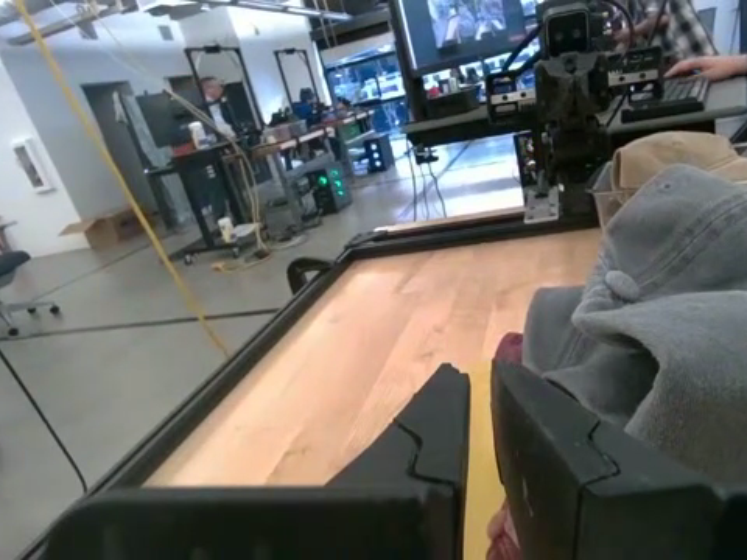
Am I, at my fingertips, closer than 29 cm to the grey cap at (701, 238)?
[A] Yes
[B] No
A
